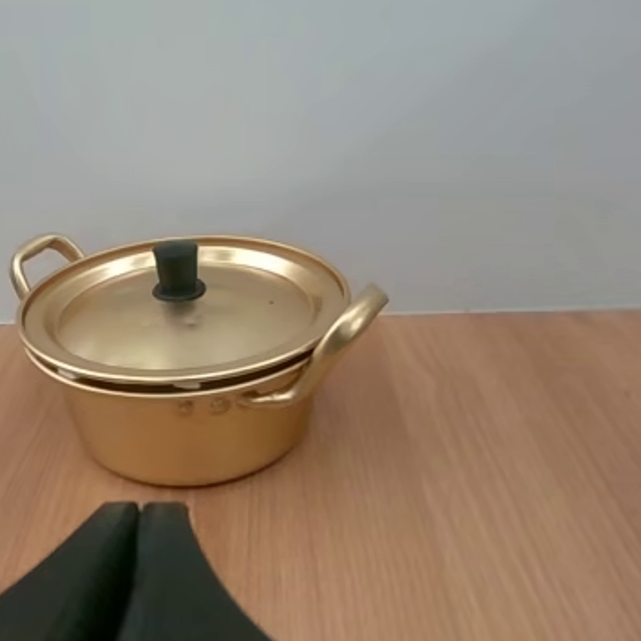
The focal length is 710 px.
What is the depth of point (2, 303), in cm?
51.7
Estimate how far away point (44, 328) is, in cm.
34.1
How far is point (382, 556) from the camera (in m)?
0.30
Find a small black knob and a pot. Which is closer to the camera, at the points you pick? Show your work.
Small black knob: at (176, 256), depth ≈ 34.7 cm
Pot: at (189, 350), depth ≈ 31.2 cm
Compare the depths: 31.2 < 34.7
Closer: pot
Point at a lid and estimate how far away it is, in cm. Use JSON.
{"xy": [203, 308], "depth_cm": 34.5}
